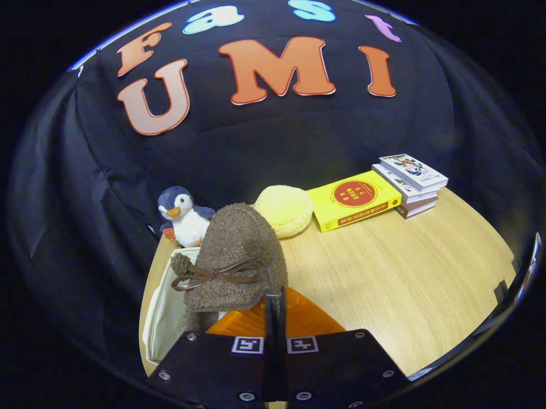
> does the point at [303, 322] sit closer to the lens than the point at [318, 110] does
Yes
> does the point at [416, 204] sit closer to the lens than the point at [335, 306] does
No
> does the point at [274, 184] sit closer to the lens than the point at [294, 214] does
No
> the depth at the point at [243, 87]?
Approx. 477 millimetres
